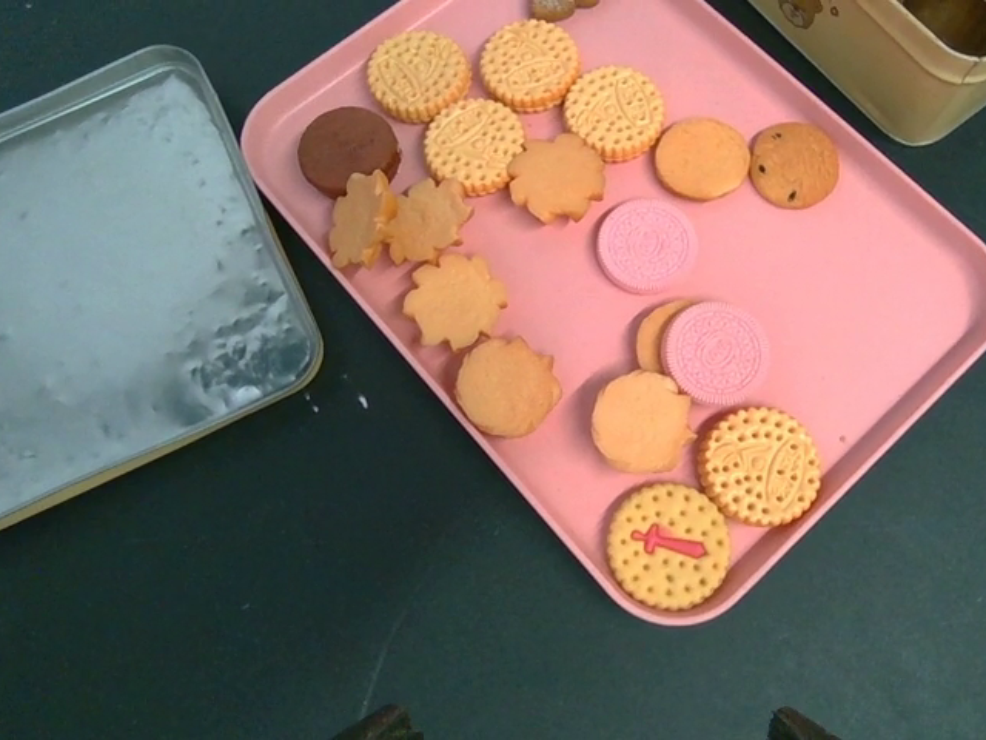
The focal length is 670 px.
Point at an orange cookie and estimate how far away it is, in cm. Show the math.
Pixel: (758, 458)
Opposite edges: (698, 466), (818, 466)
Span in pixels = 818 - 698 = 120 px
Actual span ≈ 4.7 cm
Distance from the camera = focal length · actual span / span in pixels = 670 · 4.7 / 120 = 26.2 cm
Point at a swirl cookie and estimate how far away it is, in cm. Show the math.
Pixel: (613, 99)
Opposite edges: (578, 78), (655, 143)
Span in pixels = √((655 - 578)² + (143 - 78)²) = 101 px
Actual span ≈ 4.8 cm
Distance from the camera = focal length · actual span / span in pixels = 670 · 4.8 / 101 = 31.8 cm
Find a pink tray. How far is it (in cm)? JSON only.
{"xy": [868, 281], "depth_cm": 29.5}
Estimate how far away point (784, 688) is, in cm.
25.4
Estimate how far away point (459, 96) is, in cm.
31.6
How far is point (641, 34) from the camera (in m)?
0.329
